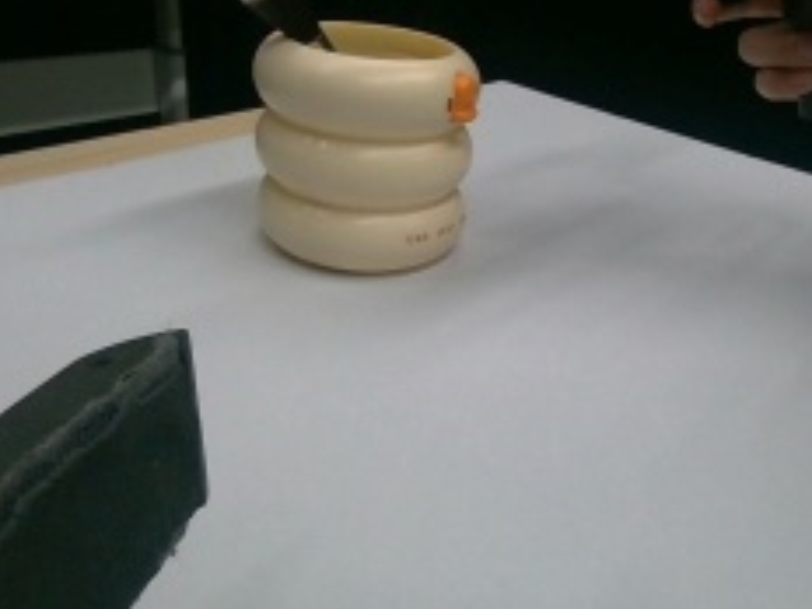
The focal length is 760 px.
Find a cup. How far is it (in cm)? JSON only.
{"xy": [372, 103], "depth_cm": 31.6}
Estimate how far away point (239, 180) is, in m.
0.441
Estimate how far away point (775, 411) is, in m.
0.313
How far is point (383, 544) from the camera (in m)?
0.225
